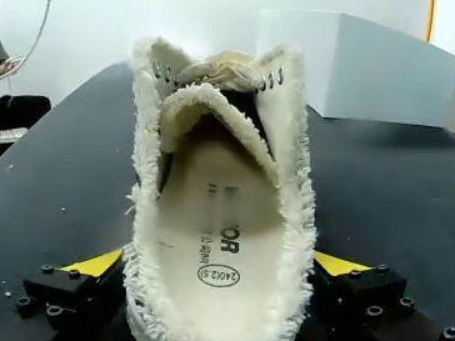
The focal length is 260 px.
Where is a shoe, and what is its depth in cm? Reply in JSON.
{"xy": [220, 252], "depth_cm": 11.2}
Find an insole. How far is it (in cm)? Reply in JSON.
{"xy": [220, 221], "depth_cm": 13.0}
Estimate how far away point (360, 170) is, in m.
0.220
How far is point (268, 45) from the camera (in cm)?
52.2
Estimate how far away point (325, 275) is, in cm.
8.2
